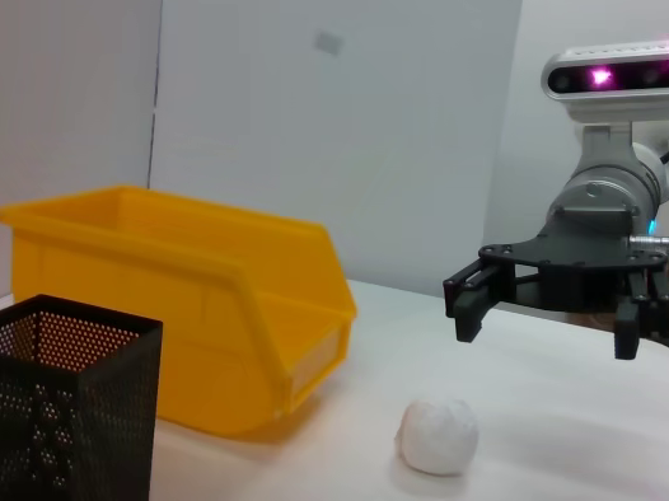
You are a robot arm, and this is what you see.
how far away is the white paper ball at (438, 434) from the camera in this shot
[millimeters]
Around 478 mm

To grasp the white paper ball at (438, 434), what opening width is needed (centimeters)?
Around 4.9 cm

